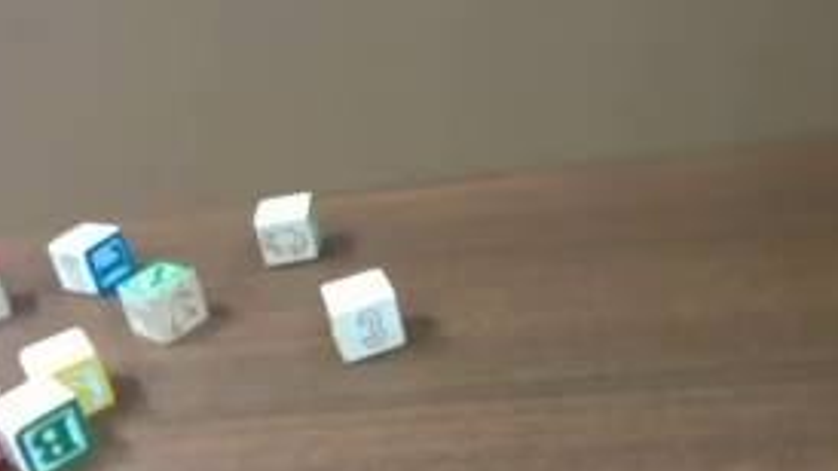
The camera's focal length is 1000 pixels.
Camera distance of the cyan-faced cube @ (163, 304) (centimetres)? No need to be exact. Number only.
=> 51
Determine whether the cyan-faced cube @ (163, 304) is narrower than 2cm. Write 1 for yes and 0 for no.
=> 0
